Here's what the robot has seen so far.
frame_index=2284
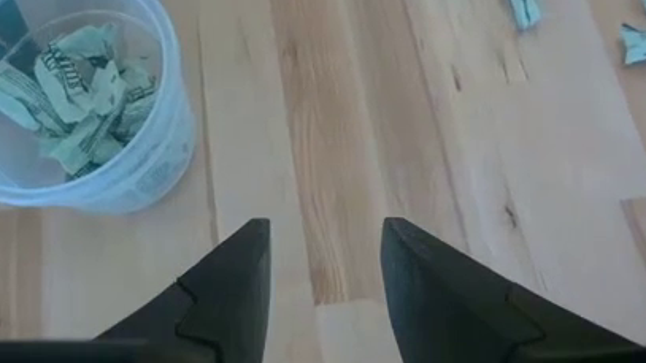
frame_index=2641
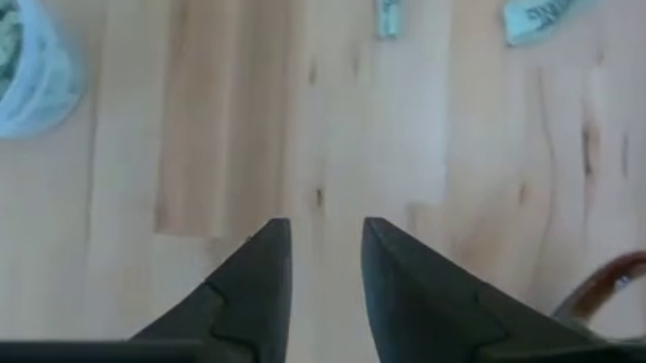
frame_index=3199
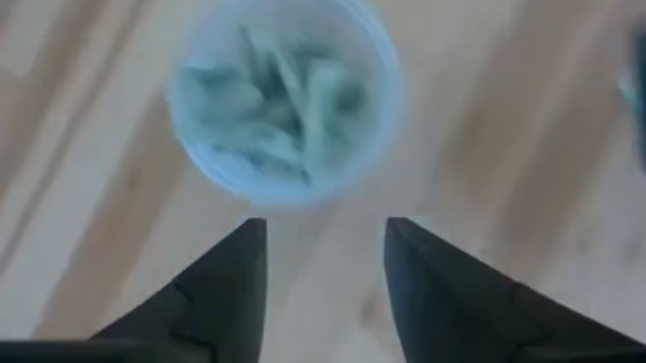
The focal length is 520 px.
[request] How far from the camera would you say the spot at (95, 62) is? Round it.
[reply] ~0.32 metres
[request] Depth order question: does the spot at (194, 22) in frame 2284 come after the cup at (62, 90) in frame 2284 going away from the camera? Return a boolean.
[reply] true
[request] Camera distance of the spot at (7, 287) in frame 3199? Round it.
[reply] ~0.33 metres
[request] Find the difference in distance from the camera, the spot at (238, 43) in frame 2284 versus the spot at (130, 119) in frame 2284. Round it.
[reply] ~0.06 metres
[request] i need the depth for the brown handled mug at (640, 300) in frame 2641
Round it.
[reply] ~0.31 metres
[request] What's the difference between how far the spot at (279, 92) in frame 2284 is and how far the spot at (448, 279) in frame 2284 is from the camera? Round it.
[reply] ~0.20 metres
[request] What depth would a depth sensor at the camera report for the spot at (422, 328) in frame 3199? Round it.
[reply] ~0.09 metres
